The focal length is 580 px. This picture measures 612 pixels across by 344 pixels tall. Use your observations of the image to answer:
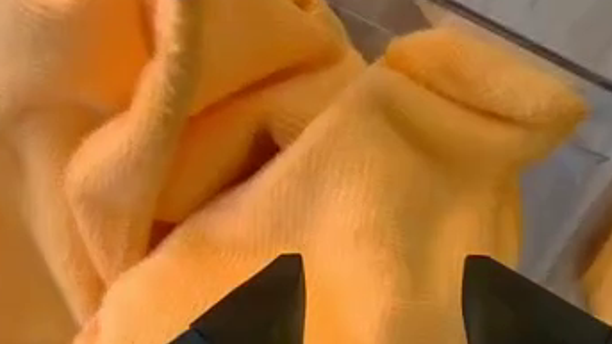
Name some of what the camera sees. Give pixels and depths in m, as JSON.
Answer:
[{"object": "crumpled orange towels", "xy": [172, 163], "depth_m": 0.151}]

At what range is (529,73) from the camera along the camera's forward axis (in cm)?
13.6

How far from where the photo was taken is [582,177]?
216 millimetres

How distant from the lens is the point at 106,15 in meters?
0.139

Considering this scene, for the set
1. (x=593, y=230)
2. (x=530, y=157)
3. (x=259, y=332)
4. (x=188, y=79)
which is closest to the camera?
(x=259, y=332)

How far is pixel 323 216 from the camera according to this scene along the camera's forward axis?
0.459 ft

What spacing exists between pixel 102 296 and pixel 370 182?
0.084m

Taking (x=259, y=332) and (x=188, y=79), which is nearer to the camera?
(x=259, y=332)

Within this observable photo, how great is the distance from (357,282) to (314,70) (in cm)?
6.3

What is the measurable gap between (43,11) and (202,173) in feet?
0.173

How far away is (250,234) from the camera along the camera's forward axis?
0.146m

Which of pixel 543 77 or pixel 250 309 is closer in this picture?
pixel 250 309

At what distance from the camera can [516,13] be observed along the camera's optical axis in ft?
0.665

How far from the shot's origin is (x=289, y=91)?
15.7 centimetres

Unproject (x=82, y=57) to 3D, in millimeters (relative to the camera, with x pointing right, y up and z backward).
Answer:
(-53, 27, -141)

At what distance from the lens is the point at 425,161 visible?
14.4cm

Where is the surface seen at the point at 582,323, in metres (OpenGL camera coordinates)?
(0.037, -0.020, -0.074)

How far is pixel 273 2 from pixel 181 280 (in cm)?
7.5
